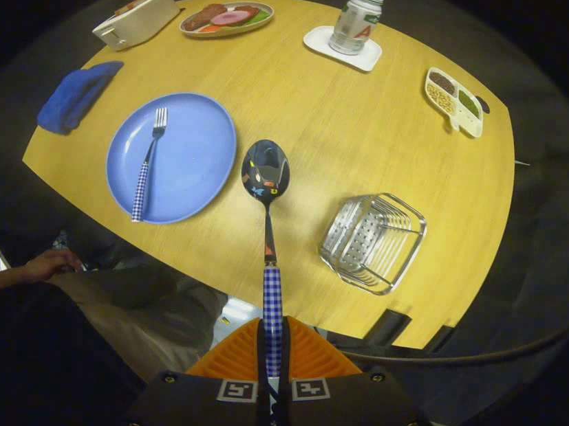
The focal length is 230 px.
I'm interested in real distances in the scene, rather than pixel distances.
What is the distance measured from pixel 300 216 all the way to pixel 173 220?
0.545 feet

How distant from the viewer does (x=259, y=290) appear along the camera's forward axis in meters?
0.294

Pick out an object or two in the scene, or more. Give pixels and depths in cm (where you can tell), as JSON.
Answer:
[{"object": "blue cloth", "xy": [77, 97]}, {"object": "can", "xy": [356, 21]}, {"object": "wire cutlery holder", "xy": [373, 241]}, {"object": "divided snack dish", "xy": [454, 100]}, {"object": "spoon", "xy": [267, 183], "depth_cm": 17.8}, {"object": "blue plate", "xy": [187, 176], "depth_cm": 28.5}]

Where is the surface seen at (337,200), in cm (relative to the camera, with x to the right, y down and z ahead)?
(7.1, -1.9, 29.9)

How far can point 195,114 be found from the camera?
283 millimetres

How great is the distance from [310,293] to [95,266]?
81.0 centimetres

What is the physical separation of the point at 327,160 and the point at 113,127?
372 mm

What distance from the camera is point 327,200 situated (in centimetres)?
29.8

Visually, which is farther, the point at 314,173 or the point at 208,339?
the point at 208,339

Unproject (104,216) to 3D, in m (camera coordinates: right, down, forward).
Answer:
(-0.297, -0.003, 0.287)

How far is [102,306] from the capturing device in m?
0.229

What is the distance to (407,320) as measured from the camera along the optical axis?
28.7 cm

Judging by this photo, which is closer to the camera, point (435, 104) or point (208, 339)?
point (435, 104)

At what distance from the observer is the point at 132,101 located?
28.8 centimetres

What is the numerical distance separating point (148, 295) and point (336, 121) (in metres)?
0.533

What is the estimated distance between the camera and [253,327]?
116mm

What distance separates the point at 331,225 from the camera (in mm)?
293

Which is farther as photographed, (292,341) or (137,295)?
(137,295)
